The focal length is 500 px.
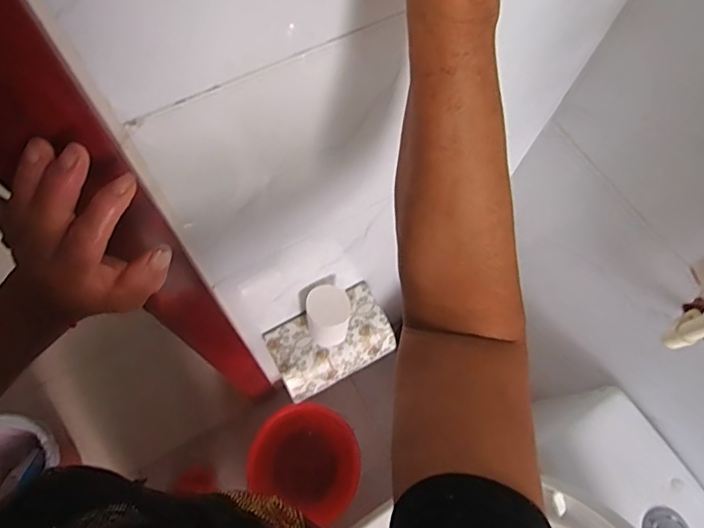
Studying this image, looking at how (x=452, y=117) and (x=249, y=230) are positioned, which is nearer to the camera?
(x=452, y=117)

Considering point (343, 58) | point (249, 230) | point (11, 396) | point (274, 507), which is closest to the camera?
point (343, 58)

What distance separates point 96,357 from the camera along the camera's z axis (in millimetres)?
1486

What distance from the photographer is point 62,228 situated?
0.272 m

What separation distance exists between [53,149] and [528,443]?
30.4 cm

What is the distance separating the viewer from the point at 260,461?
1.221 meters

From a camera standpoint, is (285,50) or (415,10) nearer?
(415,10)

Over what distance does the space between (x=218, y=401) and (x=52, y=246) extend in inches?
49.33

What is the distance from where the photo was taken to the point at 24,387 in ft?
4.706

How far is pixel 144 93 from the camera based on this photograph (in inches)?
11.25

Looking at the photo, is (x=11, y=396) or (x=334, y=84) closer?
(x=334, y=84)

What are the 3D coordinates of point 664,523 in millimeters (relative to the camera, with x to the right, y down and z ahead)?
(446, 367, 781)

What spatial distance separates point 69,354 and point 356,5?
1491mm

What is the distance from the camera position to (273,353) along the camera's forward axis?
87.4cm

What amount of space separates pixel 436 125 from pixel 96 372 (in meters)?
1.502

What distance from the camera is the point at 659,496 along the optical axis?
800mm

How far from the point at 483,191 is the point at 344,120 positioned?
17.3 cm

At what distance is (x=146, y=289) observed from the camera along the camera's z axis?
320 mm

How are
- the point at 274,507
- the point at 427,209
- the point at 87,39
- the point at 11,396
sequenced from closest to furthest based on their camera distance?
the point at 87,39
the point at 427,209
the point at 274,507
the point at 11,396

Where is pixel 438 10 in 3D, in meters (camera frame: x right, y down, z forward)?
(0.042, -0.123, 0.234)

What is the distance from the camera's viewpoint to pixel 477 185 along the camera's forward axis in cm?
29.1

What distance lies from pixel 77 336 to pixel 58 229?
138.4 centimetres

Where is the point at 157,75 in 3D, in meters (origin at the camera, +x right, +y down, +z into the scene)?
(-0.115, -0.111, 0.282)
